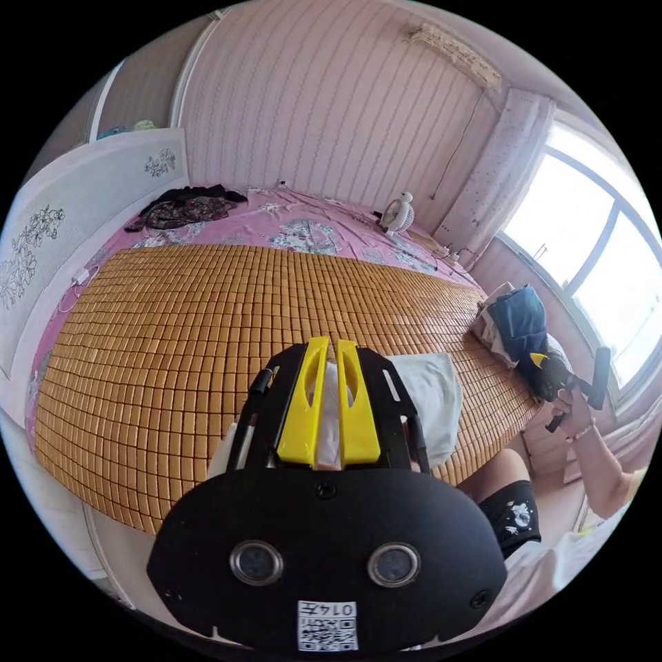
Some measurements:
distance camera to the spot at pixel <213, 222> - 80.2 centimeters.
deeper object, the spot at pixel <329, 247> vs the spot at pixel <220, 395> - The spot at pixel <329, 247>.
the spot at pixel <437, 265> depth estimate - 122.5 centimeters.
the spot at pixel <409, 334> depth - 64.8 centimeters.
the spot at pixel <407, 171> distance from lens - 151.4 centimeters.
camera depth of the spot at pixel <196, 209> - 77.1 centimeters.
